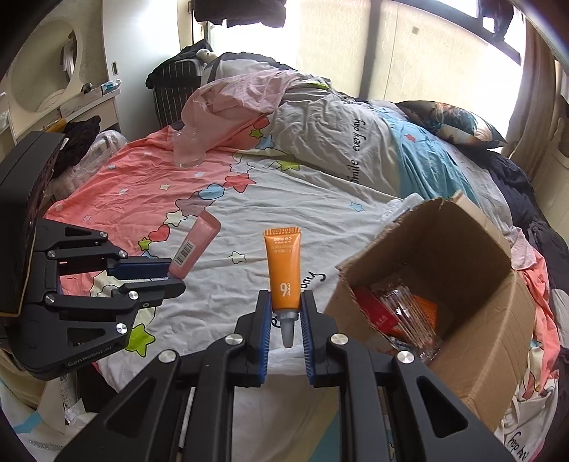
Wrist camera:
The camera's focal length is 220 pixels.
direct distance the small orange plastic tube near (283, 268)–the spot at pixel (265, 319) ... 36 millimeters
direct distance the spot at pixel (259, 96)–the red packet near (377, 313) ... 635 millimeters
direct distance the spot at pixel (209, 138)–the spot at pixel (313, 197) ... 374 millimeters
